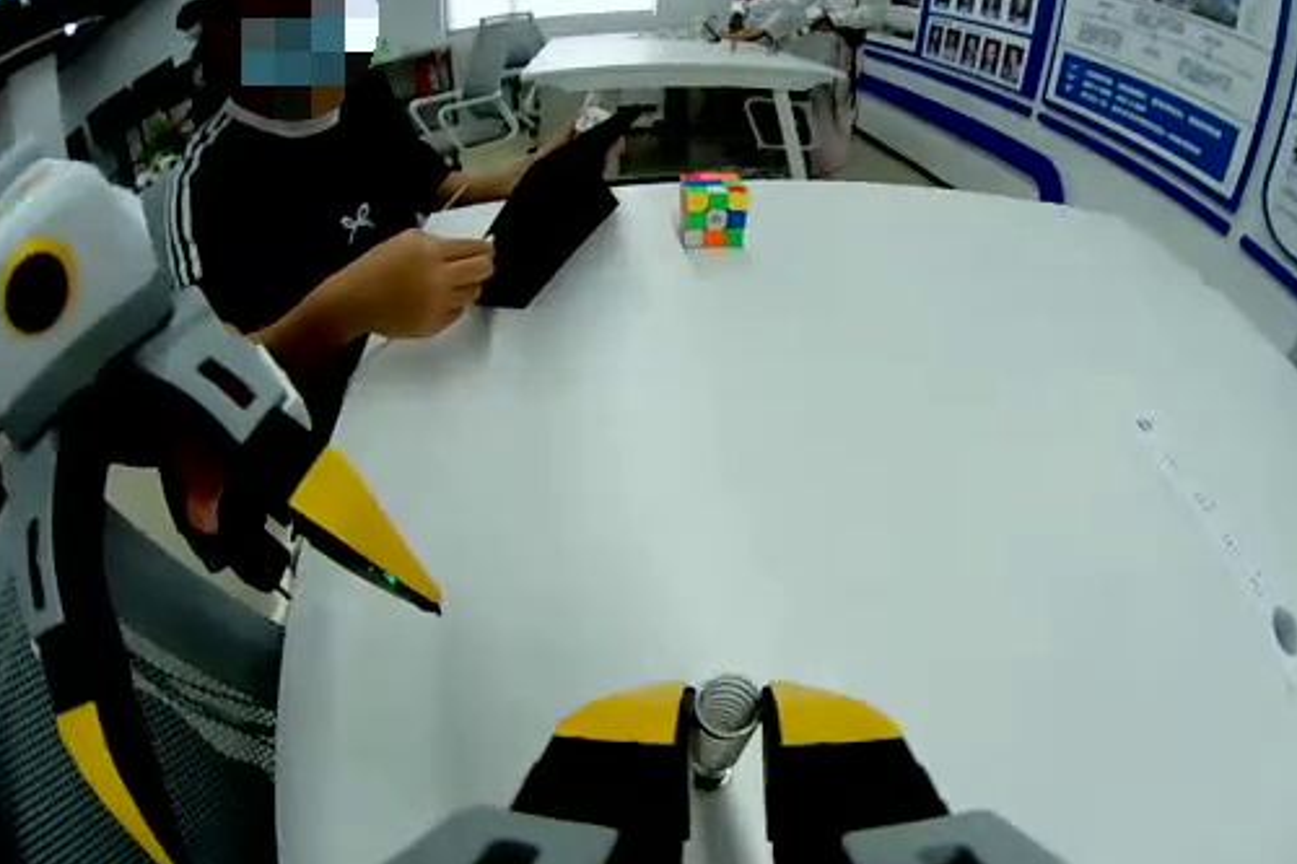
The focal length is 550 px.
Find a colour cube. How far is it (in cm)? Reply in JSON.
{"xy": [712, 195], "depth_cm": 45.0}
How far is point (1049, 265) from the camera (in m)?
0.547
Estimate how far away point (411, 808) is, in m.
0.150
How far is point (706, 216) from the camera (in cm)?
46.1
